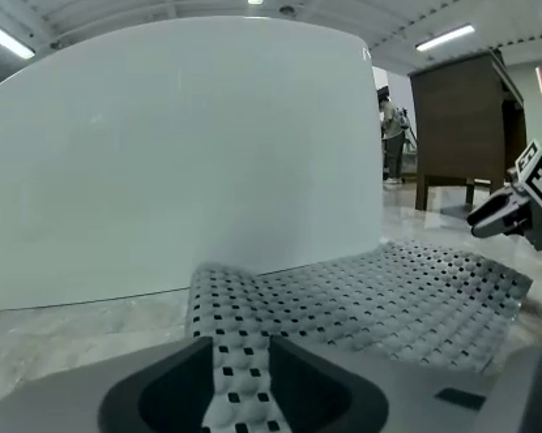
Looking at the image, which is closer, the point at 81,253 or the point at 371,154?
the point at 81,253

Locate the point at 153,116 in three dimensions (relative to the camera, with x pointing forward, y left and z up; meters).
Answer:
(0.282, 0.190, 0.175)

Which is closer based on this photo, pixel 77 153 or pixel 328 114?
pixel 77 153

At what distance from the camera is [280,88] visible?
347 mm

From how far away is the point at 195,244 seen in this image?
33.9 centimetres

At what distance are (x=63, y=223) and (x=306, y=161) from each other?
48.5cm

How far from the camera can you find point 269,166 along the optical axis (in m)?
0.366

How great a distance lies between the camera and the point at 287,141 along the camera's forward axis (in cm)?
37.1

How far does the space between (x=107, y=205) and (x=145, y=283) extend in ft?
0.542

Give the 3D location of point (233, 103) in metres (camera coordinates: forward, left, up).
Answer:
(0.324, 0.061, 0.201)

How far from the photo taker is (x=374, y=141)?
17.70 inches

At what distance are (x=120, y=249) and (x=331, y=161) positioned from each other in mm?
450

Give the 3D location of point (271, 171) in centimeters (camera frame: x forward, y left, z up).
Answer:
(36.8, -0.1, 8.4)

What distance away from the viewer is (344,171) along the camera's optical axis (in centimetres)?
42.8

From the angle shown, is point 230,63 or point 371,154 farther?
point 371,154

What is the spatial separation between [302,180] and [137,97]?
1.103 ft

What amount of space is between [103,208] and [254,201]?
0.275m

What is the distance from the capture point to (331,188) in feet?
1.383

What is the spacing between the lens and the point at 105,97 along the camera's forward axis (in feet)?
0.802

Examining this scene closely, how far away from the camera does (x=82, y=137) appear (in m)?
0.241

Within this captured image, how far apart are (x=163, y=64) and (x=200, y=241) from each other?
328 millimetres
